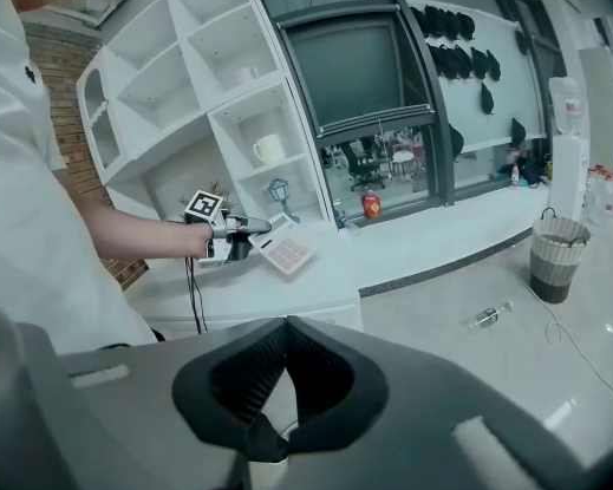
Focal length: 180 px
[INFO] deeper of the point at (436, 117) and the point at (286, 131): the point at (436, 117)
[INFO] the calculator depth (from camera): 0.389 m
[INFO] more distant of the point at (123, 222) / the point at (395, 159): the point at (395, 159)
